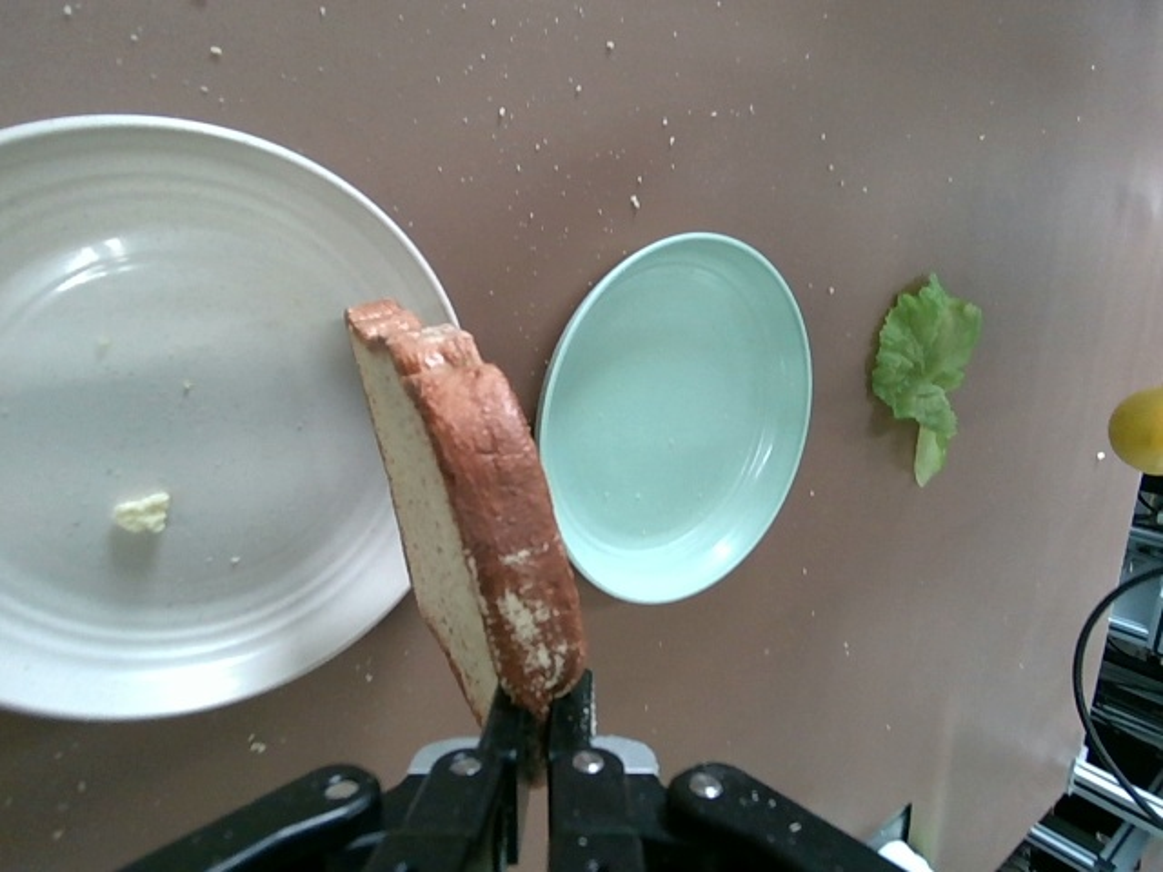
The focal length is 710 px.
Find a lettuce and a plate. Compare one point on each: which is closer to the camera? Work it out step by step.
Lettuce: pixel (931, 331), depth ≈ 55.0 cm
Plate: pixel (188, 262), depth ≈ 23.9 cm
Comparison: 23.9 < 55.0
Closer: plate
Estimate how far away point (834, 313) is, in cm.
48.8
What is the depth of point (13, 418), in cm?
22.0
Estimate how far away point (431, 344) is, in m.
0.14
